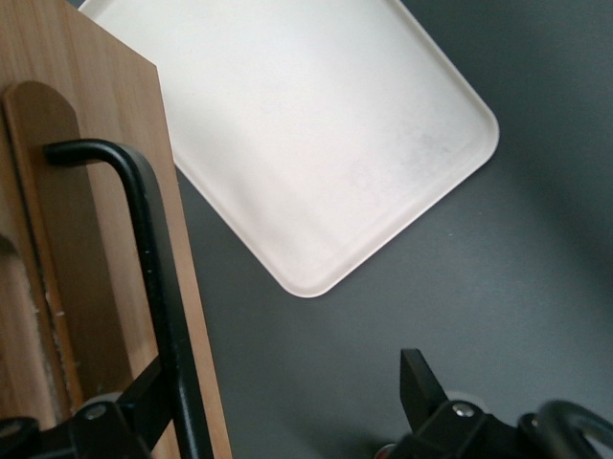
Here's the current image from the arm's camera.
Could you estimate how far pixel (479, 434) is from the camera? -> approx. 8.6 cm
What distance separates pixel (203, 422) from the camera? -> approx. 12.8 cm
What's the depth to pixel (174, 405)? -> approx. 12.4 cm
What distance is pixel (170, 56) from the camera at? -> approx. 37.6 cm
what is distance of pixel (294, 427) to the camera -> approx. 42.3 cm
In three-dimensional space, how far apart are pixel (203, 422) and pixel (479, 434)? -> approx. 9.0 cm
Estimate the true distance between pixel (32, 114) and pixel (19, 60). -> approx. 2.2 cm
Can you measure pixel (174, 405) to pixel (170, 56)? -> approx. 36.1 cm
